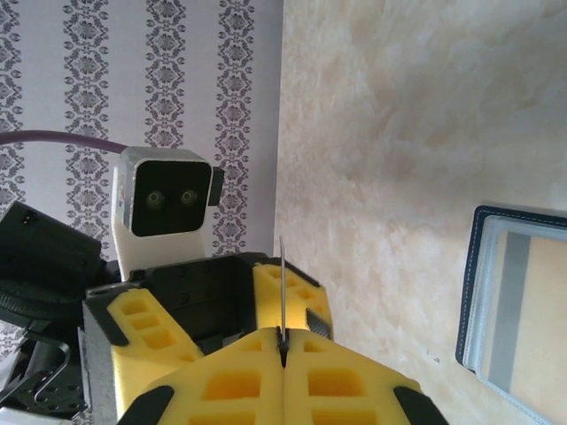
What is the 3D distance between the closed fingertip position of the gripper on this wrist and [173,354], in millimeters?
50

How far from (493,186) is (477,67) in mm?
77

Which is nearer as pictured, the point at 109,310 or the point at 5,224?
the point at 109,310

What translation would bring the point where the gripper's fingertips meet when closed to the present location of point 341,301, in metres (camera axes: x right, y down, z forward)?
(0.065, 0.061, 0.301)

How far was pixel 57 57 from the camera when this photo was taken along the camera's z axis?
60.6 centimetres

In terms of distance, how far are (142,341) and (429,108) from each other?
24.5 cm

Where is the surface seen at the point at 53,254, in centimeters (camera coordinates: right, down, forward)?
(-14.1, 2.3, 21.1)

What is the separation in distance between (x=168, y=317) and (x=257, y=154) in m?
0.615

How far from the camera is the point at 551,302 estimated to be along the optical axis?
16.2cm

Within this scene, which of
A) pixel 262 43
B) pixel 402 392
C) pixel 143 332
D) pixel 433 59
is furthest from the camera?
pixel 262 43

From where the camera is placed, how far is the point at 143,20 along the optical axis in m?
0.639

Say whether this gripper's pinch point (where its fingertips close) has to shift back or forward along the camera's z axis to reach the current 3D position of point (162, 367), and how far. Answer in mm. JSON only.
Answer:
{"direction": "forward", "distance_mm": 23}

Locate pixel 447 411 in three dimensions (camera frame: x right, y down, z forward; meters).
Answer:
(0.114, 0.135, 0.239)

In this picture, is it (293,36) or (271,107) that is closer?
(293,36)

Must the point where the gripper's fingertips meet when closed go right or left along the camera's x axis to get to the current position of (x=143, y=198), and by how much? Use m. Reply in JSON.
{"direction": "left", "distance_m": 0.070}

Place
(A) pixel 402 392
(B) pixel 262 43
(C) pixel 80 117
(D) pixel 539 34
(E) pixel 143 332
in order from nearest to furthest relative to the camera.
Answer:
(A) pixel 402 392 < (E) pixel 143 332 < (D) pixel 539 34 < (C) pixel 80 117 < (B) pixel 262 43

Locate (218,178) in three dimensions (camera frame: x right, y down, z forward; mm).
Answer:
(-37, -21, 196)

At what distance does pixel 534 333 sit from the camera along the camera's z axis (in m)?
0.169

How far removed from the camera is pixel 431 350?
0.256 meters

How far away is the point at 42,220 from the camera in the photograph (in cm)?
21.7

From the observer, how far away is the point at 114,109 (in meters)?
0.642

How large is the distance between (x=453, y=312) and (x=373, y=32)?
10.40 inches

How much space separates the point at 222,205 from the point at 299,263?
26.3 centimetres

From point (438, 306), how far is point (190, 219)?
0.603ft

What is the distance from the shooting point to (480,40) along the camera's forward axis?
0.216 m

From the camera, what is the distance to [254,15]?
69.6cm

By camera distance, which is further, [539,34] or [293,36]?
[293,36]
